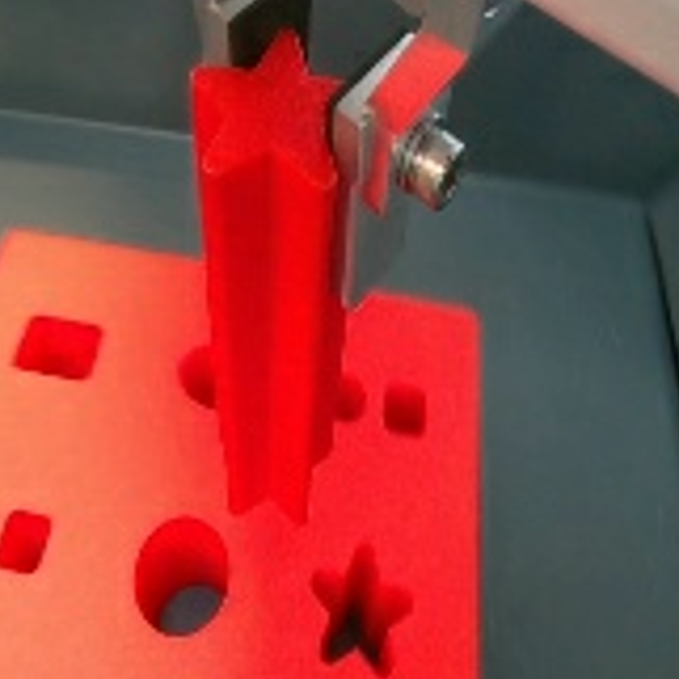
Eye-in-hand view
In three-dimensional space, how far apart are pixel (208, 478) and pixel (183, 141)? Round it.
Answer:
9 in
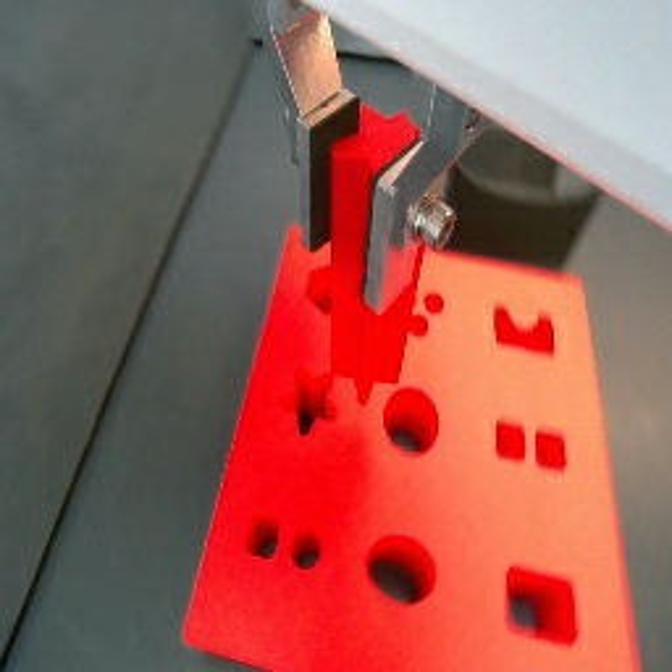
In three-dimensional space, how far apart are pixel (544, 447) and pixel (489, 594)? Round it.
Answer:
3 in
